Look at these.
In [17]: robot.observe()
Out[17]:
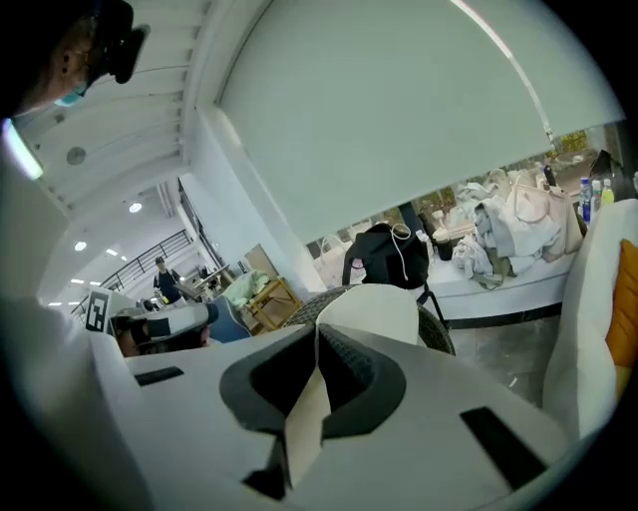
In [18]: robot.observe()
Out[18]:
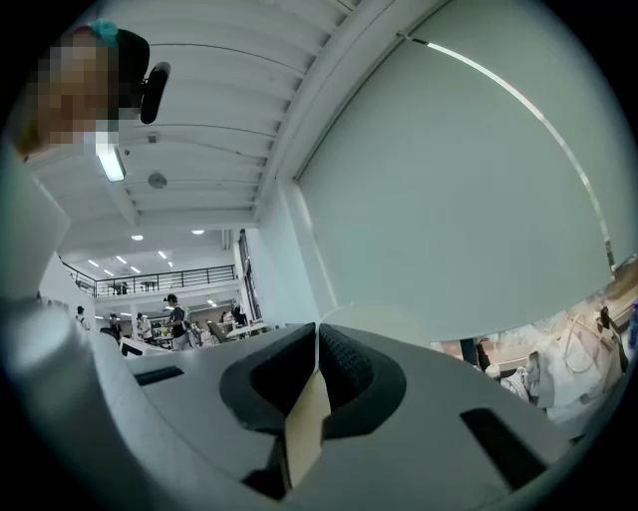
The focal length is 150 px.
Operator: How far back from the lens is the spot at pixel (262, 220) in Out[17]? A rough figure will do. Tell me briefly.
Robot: About 1.19 metres.
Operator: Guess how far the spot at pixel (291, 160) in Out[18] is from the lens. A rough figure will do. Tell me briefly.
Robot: Maybe 1.47 metres.
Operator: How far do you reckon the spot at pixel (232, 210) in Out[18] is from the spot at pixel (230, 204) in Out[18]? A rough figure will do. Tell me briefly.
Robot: Somewhere around 0.15 metres.
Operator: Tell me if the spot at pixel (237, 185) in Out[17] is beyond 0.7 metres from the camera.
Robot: Yes.
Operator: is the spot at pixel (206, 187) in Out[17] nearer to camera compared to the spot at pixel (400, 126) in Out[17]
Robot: No.
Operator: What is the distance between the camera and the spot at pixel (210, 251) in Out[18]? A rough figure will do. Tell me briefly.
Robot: The spot at pixel (210, 251) in Out[18] sits about 5.47 metres away.
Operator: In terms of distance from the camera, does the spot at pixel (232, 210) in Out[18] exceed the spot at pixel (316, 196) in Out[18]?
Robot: Yes.
